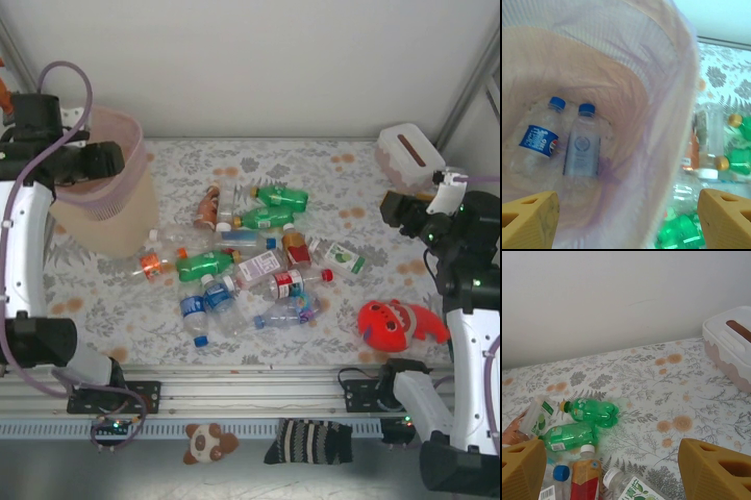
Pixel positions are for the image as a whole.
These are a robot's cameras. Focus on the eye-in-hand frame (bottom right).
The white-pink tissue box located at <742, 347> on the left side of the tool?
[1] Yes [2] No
2
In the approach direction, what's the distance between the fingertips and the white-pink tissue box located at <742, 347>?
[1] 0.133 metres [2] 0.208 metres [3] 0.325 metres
3
